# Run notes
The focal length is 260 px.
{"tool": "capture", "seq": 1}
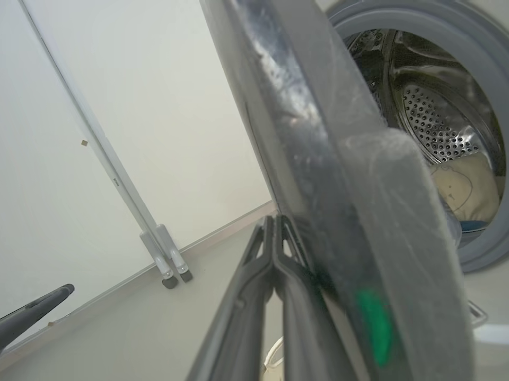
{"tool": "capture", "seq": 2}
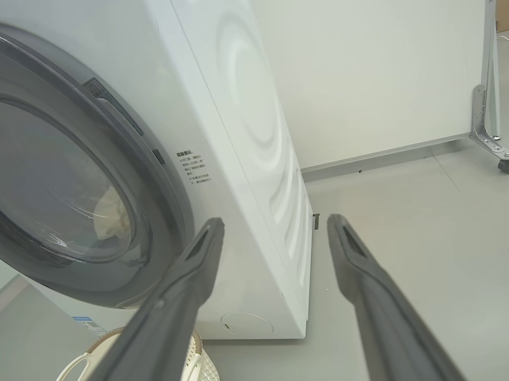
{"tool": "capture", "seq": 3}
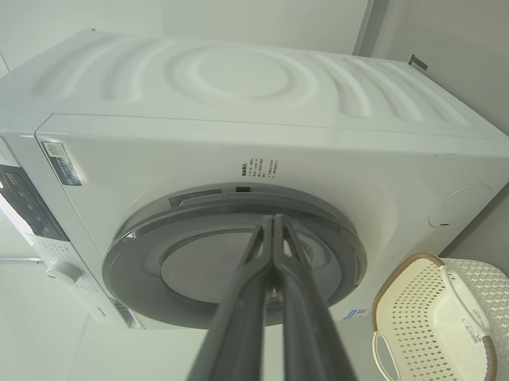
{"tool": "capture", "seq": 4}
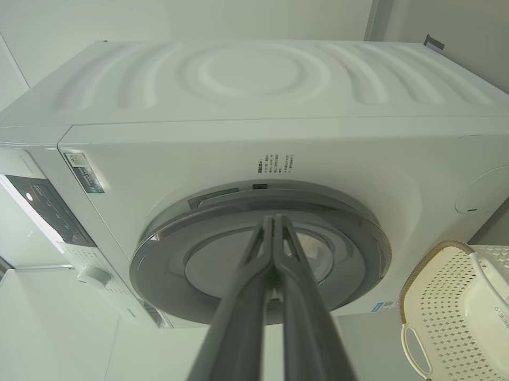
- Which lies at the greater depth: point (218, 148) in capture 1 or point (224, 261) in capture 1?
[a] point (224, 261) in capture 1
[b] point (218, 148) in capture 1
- [b]
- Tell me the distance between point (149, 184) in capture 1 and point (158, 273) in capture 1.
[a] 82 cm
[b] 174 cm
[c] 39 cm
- [c]
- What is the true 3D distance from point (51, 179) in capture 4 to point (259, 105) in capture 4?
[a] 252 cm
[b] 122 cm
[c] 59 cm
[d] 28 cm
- [d]
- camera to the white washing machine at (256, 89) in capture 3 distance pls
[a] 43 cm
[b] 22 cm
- [a]
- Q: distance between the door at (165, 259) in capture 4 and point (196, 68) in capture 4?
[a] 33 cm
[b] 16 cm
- [a]
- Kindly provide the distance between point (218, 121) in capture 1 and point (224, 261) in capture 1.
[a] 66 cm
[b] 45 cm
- [a]
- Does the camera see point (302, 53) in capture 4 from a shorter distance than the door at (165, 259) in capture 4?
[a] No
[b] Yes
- [a]
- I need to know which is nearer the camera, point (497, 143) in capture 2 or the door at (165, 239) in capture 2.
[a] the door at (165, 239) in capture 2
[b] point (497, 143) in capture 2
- [a]
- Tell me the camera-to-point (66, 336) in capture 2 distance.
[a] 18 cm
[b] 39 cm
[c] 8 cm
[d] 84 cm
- [d]
